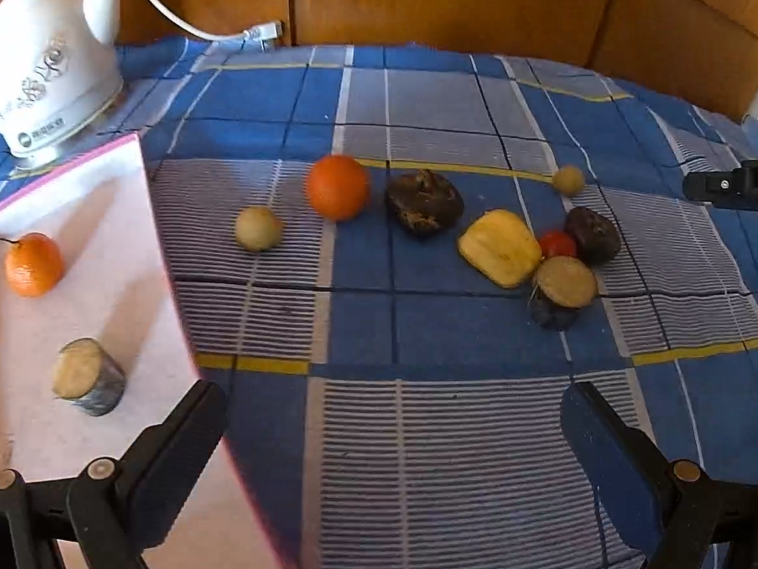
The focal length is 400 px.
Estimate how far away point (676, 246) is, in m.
0.27
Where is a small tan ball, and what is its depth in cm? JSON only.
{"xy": [568, 180], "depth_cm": 27.7}
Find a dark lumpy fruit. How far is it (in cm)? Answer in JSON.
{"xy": [424, 203], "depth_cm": 23.4}
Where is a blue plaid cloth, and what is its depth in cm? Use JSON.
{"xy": [462, 463], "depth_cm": 16.4}
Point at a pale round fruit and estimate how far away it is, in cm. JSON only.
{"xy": [258, 229], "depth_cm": 21.3}
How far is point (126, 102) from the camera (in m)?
0.32
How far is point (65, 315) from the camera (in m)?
0.18
